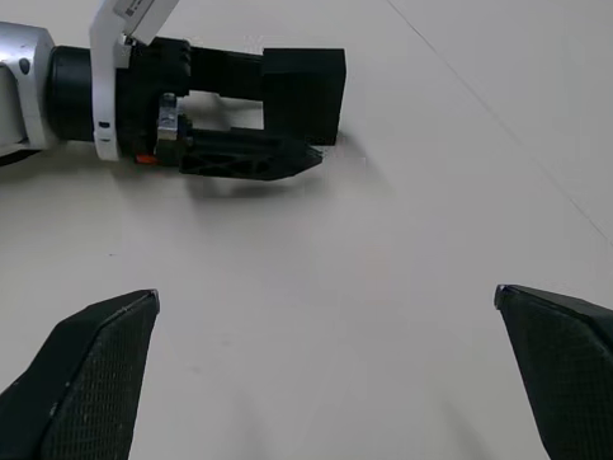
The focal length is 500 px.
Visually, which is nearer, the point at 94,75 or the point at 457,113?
the point at 94,75

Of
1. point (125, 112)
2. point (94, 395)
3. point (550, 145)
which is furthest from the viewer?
point (550, 145)

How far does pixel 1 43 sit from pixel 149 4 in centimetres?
7.8

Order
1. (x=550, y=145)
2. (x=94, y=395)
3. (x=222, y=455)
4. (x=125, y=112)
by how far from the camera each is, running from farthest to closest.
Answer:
(x=550, y=145) → (x=125, y=112) → (x=222, y=455) → (x=94, y=395)

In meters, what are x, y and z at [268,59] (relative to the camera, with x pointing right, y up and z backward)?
(-0.021, 0.094, -0.280)

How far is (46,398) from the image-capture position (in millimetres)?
59

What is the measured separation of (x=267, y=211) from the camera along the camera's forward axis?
0.275 m

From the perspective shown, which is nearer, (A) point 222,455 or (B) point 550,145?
(A) point 222,455

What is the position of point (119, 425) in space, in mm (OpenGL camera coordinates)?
(-29, -31, -76)

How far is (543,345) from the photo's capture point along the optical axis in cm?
8.8

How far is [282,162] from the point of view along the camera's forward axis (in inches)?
10.52

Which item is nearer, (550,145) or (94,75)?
(94,75)

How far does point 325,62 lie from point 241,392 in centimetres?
18.0

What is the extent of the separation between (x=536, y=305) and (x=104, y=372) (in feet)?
0.243

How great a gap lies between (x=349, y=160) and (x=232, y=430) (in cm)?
17.7

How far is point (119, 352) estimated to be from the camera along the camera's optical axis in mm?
78

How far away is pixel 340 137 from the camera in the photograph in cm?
32.3

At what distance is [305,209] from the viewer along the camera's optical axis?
0.278 meters

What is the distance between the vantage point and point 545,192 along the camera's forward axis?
30.7 centimetres

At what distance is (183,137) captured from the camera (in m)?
0.250

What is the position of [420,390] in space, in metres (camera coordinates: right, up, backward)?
(0.046, -0.065, -0.203)

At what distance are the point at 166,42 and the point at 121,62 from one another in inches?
1.28

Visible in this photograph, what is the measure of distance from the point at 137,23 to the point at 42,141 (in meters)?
0.085
